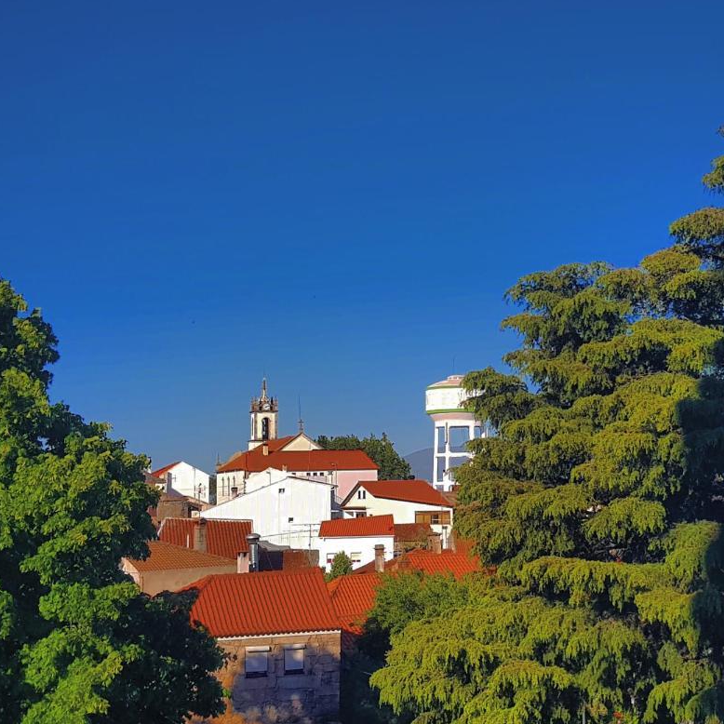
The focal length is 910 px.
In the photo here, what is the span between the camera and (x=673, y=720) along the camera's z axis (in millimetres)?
15330

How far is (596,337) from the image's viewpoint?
16.6m

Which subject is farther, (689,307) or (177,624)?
(689,307)

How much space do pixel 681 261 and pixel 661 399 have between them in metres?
2.63

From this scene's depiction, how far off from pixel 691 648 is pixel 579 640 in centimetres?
170

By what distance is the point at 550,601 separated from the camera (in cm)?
1545

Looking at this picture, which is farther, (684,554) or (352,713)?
(352,713)

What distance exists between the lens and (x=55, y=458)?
36.6 ft

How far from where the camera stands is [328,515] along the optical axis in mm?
57087

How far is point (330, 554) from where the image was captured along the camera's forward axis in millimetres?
48097

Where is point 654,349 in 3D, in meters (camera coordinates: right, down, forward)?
(5.01, -0.21, 15.45)

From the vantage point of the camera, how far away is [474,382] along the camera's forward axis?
1734cm

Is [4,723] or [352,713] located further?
[352,713]

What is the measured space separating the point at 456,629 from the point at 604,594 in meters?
2.56

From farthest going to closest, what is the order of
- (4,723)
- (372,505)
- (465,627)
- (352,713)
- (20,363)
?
(372,505), (352,713), (465,627), (20,363), (4,723)

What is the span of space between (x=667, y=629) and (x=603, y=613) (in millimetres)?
1038

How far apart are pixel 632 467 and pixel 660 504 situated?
2.39 ft

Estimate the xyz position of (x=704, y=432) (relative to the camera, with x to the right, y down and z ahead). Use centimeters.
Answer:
(508, 104, 1335)

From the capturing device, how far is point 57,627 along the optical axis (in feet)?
35.6

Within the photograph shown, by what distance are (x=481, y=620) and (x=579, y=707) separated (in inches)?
83.5

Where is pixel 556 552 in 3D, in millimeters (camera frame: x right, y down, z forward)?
(3375, 3311, 15640)

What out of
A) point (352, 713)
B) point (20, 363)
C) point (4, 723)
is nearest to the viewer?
point (4, 723)

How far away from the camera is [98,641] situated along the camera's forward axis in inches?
415
